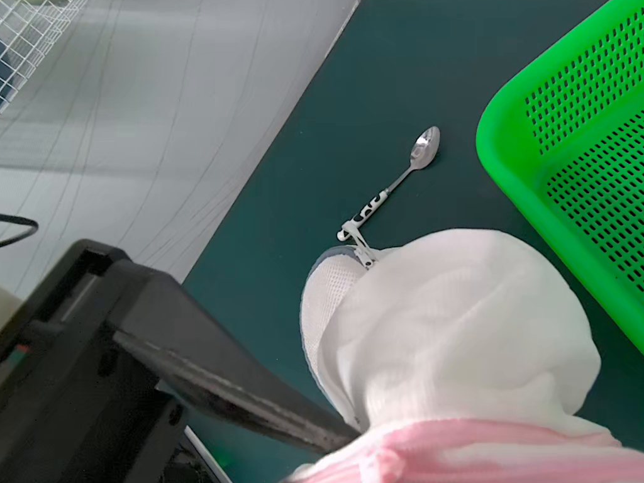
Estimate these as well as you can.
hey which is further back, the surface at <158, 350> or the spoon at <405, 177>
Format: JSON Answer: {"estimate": "spoon at <405, 177>"}
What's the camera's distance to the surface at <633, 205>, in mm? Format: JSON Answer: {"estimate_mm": 374}
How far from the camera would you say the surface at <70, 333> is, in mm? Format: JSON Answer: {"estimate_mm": 123}
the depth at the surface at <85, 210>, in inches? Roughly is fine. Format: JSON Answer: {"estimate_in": 25}
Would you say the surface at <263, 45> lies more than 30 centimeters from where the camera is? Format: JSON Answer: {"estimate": true}
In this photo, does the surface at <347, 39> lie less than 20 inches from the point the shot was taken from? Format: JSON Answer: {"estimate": false}
